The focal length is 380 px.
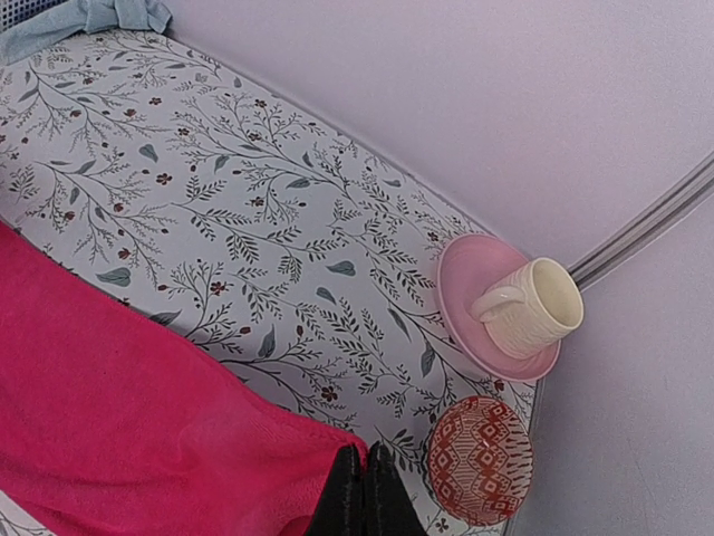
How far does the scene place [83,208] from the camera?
1.009 ft

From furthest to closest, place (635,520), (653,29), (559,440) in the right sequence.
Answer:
(559,440), (653,29), (635,520)

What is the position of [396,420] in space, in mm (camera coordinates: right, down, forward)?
(35, 143, 331)

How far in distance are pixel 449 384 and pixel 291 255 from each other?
0.209m

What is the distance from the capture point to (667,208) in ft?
1.274

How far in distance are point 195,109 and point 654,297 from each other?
24.59 inches

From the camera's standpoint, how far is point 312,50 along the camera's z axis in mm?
468

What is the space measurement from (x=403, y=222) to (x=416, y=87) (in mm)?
179

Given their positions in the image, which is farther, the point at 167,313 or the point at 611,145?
the point at 611,145

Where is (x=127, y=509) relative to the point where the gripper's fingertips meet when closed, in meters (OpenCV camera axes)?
(-0.168, 0.124, 0.106)

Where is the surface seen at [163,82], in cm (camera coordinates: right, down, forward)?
(-27.1, -25.4, 43.8)

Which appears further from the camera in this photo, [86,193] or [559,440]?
[559,440]

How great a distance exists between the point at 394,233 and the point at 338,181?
9.5 cm

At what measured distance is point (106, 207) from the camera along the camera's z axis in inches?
12.56

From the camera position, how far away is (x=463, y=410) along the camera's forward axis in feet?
1.025

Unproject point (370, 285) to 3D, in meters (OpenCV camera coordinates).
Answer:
(0.013, 0.021, 0.400)

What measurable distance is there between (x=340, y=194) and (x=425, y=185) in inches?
5.91

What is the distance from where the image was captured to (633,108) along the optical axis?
34.5 centimetres

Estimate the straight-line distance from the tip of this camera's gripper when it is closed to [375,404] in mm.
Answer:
250

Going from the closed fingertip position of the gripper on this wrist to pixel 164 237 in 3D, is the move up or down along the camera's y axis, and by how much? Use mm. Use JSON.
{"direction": "up", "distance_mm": 79}

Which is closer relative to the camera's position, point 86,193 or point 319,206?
point 86,193

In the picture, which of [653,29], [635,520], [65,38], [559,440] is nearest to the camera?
[635,520]

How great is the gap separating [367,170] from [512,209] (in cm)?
21.9

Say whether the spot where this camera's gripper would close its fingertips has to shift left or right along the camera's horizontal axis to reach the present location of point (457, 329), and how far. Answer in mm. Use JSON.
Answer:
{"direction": "right", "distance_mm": 107}

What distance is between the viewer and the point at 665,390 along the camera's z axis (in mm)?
286

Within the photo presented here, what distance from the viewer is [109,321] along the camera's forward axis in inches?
10.58

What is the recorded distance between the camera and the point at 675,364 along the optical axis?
0.290 metres
